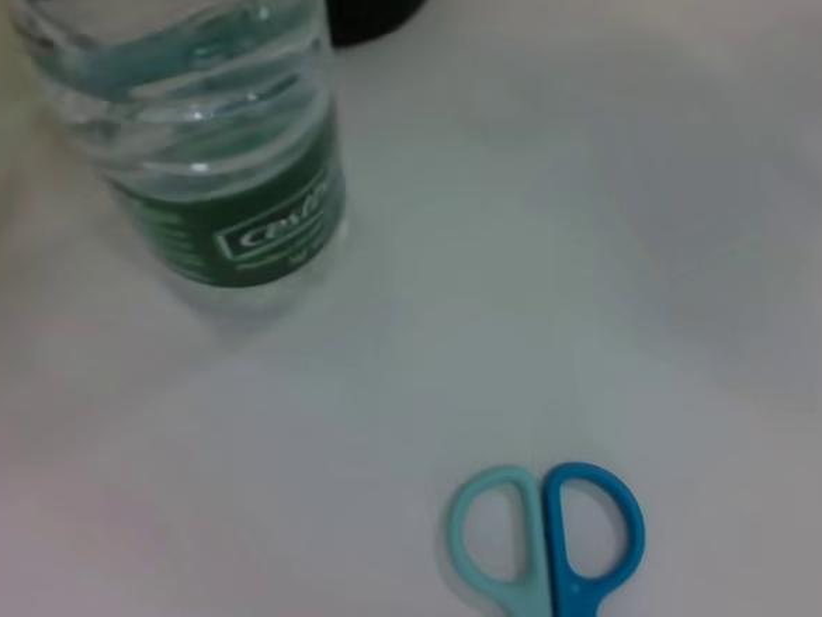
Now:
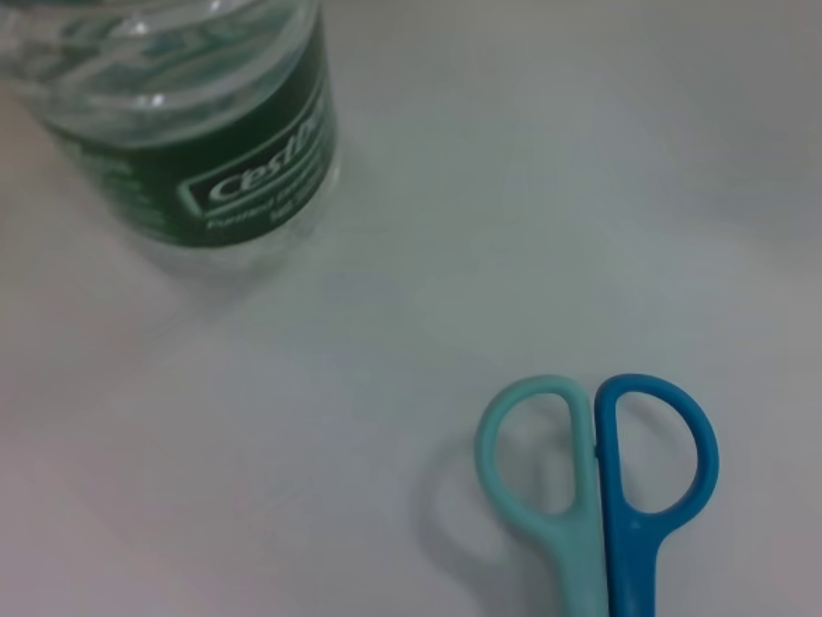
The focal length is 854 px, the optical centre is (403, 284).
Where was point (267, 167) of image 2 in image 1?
[288, 220]
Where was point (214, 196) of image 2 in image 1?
[243, 242]
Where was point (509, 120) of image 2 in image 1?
[496, 185]
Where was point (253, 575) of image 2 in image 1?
[263, 574]
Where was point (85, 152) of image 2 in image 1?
[142, 205]
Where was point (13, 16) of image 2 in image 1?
[99, 101]
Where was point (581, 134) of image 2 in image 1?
[558, 199]
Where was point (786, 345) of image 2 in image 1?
[733, 385]
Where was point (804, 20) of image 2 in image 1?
[755, 105]
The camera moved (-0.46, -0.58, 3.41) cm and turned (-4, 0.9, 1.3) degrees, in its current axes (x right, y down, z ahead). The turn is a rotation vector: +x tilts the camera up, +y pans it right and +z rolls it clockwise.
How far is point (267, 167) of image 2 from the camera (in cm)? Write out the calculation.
Match in image 1: (288, 220)
Lens distortion: small
Without the rotation = (288, 220) rotated by (4, -0.9, -1.3) degrees = (271, 162)
Shift in y = 162 - 167 = -5 px, too small to triangulate
Depth ≈ 17.1 cm
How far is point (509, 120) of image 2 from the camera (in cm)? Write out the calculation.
Match in image 1: (496, 185)
Lens distortion: small
Without the rotation = (496, 185) rotated by (4, -0.9, -1.3) degrees = (480, 122)
Shift in x = 480 - 509 = -29 px
Pixels from centre = 480 - 403 = 77 px
Depth = (focal length * move right - pixels from centre * move ahead) / shift = (854 * (-0.46) - 77 * 3.41) / (-29) = (-392.84 - 262.57) / (-29) = -655.41 / (-29) = 22.6 cm
